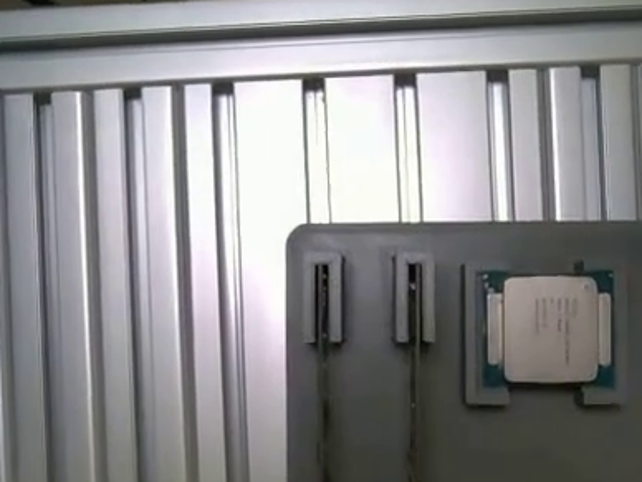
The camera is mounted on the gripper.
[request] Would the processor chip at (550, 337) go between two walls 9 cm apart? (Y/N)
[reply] Y
